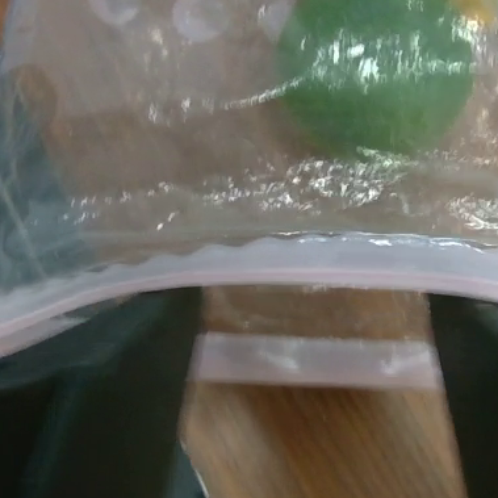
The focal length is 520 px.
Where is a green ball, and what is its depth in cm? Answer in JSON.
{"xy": [373, 58], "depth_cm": 17.5}
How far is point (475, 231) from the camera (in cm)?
20.0
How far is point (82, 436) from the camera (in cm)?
7.3
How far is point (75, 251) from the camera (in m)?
0.198
